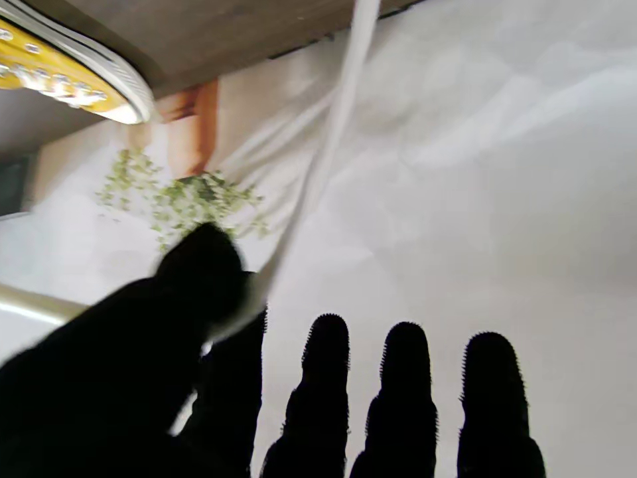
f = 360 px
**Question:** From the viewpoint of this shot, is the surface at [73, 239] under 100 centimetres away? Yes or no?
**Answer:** Yes

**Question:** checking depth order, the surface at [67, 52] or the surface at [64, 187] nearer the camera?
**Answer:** The surface at [67, 52]

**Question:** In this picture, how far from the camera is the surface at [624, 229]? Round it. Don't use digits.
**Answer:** Twenty-three centimetres

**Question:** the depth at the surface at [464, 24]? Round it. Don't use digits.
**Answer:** Twenty-eight centimetres

